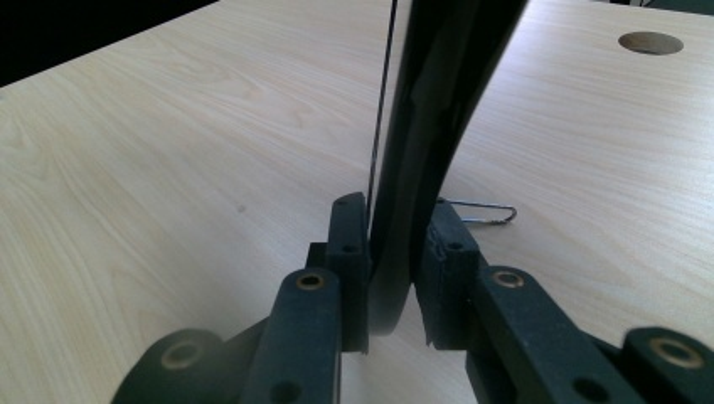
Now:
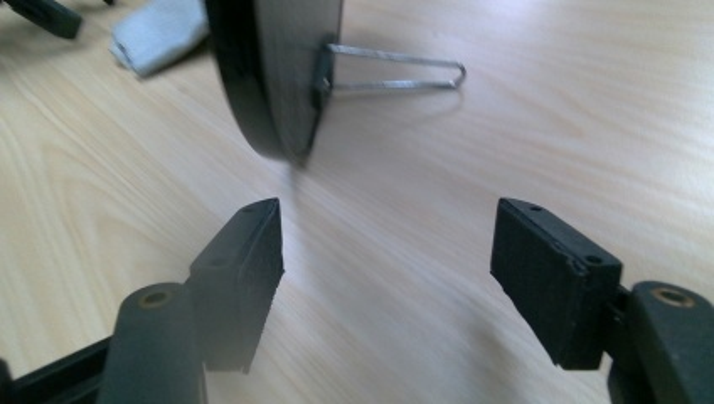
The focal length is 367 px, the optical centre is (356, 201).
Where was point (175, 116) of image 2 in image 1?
[239, 241]
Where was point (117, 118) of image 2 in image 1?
[180, 240]
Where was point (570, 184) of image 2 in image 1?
hidden
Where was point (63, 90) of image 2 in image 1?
[122, 202]
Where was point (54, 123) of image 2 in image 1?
[118, 242]
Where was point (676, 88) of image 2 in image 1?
[708, 234]
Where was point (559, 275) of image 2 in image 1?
on the gripper
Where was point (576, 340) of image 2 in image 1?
on the gripper
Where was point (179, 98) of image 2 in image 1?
[239, 220]
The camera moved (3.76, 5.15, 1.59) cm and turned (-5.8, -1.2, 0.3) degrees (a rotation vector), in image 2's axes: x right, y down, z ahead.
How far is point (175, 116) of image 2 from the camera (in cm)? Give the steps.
Match in image 1: (239, 241)
Lens distortion: small
Corrected for the turn = (239, 241) rotated by (5.8, 1.2, -0.3) degrees = (248, 204)
Shift in y = 204 - 116 = 88 px
Pixels from centre = 204 - 201 = 3 px
Depth = (focal length * move down - pixels from centre * move ahead) / shift = (367 * 5.15 - 3 * 1.59) / 88 = (1890.05 - 4.77) / 88 = 1885.28 / 88 = 21.4 cm
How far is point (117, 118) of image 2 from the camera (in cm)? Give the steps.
Match in image 1: (180, 240)
Lens distortion: small
Corrected for the turn = (180, 240) rotated by (5.8, 1.2, -0.3) degrees = (190, 203)
Shift in y = 203 - 118 = 85 px
Pixels from centre = 203 - 201 = 2 px
Depth = (focal length * move down - pixels from centre * move ahead) / shift = (367 * 5.15 - 2 * 1.59) / 85 = (1890.05 - 3.18) / 85 = 1886.87 / 85 = 22.2 cm
